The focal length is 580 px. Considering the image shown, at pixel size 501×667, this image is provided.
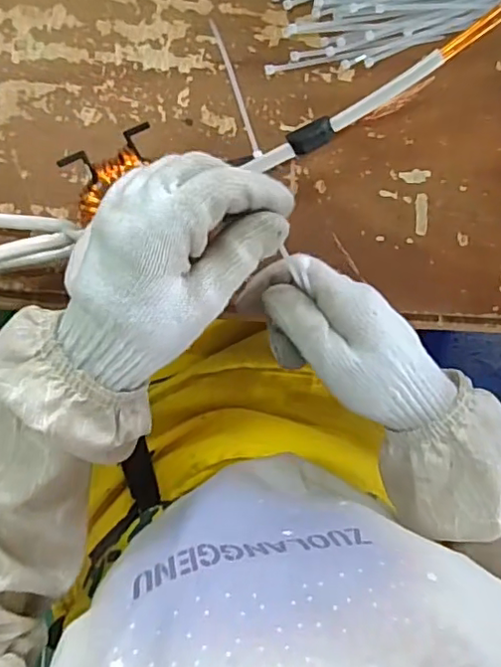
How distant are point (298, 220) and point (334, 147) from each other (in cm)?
6.4

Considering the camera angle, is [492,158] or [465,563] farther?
[492,158]

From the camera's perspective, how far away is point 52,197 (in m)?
0.426

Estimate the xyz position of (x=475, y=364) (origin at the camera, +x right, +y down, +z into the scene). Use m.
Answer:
(0.455, 0.060, 1.143)

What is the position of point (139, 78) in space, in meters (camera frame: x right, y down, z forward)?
(-0.084, -0.193, 0.421)

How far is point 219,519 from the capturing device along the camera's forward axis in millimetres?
318

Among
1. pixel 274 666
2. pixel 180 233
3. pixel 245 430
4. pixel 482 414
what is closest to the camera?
pixel 274 666

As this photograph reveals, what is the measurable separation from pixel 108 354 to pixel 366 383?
140 millimetres

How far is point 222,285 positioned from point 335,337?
8.2 cm

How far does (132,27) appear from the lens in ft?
1.371

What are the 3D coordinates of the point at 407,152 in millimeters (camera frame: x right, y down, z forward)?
(124, -143, 432)

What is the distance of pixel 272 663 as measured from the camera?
238 millimetres

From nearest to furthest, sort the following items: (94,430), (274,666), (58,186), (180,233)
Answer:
(274,666) < (180,233) < (94,430) < (58,186)

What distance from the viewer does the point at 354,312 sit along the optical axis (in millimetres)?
327

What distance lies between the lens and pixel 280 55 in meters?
0.422

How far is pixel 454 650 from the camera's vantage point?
0.243 meters

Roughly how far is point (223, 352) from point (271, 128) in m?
0.215

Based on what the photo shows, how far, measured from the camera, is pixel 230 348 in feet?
1.799

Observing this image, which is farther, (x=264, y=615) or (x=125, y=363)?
(x=125, y=363)

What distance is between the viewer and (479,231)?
17.17 inches

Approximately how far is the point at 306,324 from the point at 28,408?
5.83 inches

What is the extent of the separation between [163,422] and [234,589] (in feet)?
0.829
